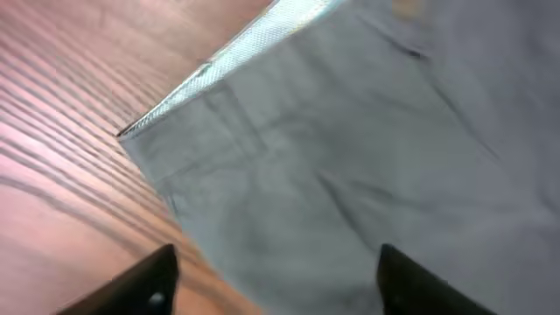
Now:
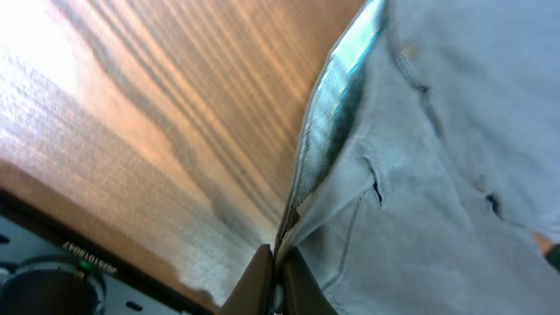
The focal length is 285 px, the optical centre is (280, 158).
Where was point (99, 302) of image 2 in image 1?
moved
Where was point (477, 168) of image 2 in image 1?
out of view
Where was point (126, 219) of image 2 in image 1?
out of view
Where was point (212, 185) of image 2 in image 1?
out of view
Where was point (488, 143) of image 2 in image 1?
out of view
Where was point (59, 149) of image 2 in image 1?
out of view
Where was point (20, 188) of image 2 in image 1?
out of view
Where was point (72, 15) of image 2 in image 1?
[105, 230]
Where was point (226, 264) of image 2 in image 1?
out of view
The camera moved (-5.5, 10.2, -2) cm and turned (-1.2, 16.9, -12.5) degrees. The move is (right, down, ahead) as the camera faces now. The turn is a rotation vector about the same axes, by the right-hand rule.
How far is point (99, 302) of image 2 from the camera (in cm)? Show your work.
Match in image 1: it moved, so can't triangulate
Depth by eye ≈ 20.2 cm
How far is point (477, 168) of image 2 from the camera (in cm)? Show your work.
Match in image 1: out of view, so can't triangulate
Depth by eye ≈ 32.7 cm
